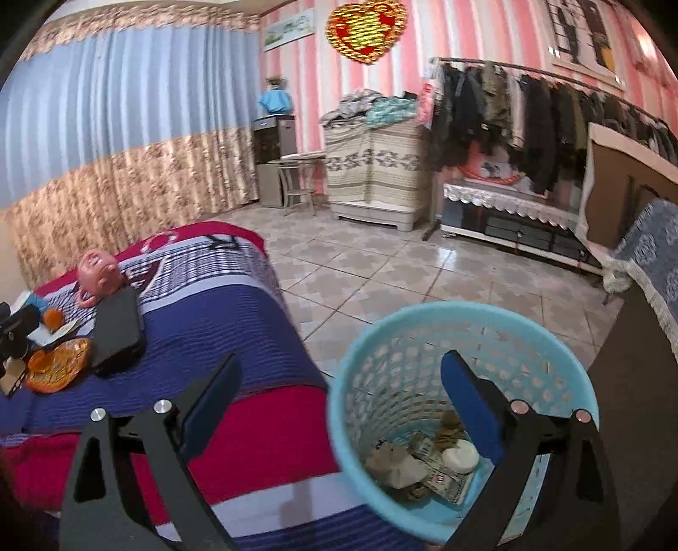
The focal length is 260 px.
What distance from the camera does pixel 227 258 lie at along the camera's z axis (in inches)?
14.92

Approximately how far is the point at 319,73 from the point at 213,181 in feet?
5.211

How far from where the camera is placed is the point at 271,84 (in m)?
2.216

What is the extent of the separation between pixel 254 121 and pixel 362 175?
1.568 meters

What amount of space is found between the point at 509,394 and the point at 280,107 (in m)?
2.920

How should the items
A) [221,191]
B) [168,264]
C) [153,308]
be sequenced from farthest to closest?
[221,191], [168,264], [153,308]

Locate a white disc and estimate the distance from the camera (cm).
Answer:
(459, 456), 28.5 cm

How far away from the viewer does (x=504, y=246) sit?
62.88 inches

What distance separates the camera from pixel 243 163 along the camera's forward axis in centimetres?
261.3

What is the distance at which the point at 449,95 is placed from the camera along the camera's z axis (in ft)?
3.998

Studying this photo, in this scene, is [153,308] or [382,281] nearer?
[153,308]

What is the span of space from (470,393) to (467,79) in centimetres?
182.0

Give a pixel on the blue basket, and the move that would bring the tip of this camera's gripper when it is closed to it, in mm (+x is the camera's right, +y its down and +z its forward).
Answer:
(466, 331), offset (147, 26, 148)

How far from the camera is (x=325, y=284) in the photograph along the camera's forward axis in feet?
4.238

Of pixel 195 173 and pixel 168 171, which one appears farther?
pixel 195 173

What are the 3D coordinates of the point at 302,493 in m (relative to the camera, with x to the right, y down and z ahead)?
(-0.022, 0.129, 0.116)

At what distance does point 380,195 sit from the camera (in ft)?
6.087

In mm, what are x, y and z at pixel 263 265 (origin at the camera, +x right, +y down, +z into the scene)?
(-137, -22, 455)

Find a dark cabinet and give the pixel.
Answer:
[636, 402]

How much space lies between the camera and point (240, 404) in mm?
171

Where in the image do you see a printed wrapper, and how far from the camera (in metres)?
(445, 479), 0.258 metres
